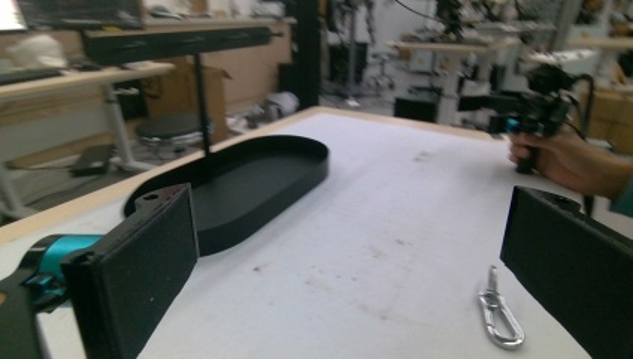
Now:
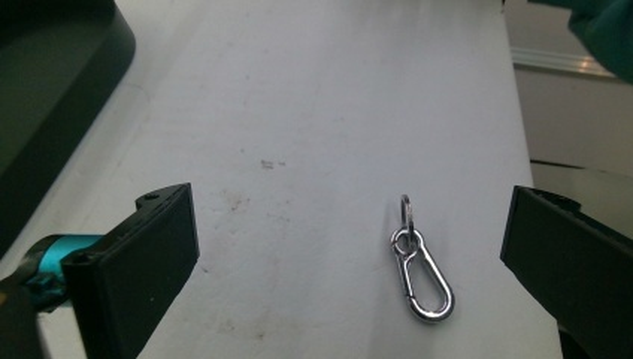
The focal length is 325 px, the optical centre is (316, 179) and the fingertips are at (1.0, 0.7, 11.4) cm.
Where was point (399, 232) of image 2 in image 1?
[485, 292]
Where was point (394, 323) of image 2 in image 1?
[477, 341]
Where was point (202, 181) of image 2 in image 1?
[358, 239]
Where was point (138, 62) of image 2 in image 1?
[329, 180]
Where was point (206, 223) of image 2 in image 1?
[359, 258]
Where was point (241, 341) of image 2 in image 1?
[370, 316]
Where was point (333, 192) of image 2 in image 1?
[442, 264]
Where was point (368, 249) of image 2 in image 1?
[462, 298]
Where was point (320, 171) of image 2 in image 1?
[434, 253]
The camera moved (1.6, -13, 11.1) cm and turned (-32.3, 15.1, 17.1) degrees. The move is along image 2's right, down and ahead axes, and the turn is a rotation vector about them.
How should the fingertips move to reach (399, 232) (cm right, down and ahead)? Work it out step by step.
Match in image 1: (485, 292)
Lens distortion: small
Without the rotation = (485, 292) rotated by (32.3, -15.1, -17.1) degrees = (384, 65)
Parallax in y = 65 - 232 = -167 px
Pixels from centre = 65 - 179 = -114 px
Depth = (focal length · move down - pixels from centre · move ahead) / parallax = (325 · (-13) - (-114) · 11.1) / (-167) = (-4225 - (-1265.4)) / (-167) = -2959.6 / (-167) = 17.7 cm
Right of the camera = (x - centre x) · depth / focal length = (399 - 316) · 17.7 / 325 = 4.5 cm
Down from the camera = (y - centre y) · depth / focal length = (232 - 179) · 17.7 / 325 = 2.9 cm
From the fingertips = (right, down, depth) - fingertips = (4.5, 2.9, 17.7) - (1.0, 0.7, 11.4) = (3.5, 2.2, 6.3) cm
Between the fingers? no
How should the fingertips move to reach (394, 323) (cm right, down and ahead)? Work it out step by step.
Match in image 1: (477, 341)
Lens distortion: small
Without the rotation = (477, 341) rotated by (32.3, -15.1, -17.1) degrees = (381, 109)
Parallax in y = 109 - 323 = -214 px
Pixels from centre = 109 - 179 = -70 px
Depth = (focal length · move down - pixels from centre · move ahead) / parallax = (325 · (-13) - (-70) · 11.1) / (-214) = (-4225 - (-777)) / (-214) = -3448 / (-214) = 16.1 cm
Right of the camera = (x - centre x) · depth / focal length = (394 - 316) · 16.1 / 325 = 3.9 cm
Down from the camera = (y - centre y) · depth / focal length = (323 - 179) · 16.1 / 325 = 7.1 cm
From the fingertips = (right, down, depth) - fingertips = (3.9, 7.1, 16.1) - (1.0, 0.7, 11.4) = (2.9, 6.4, 4.7) cm
Between the fingers? no
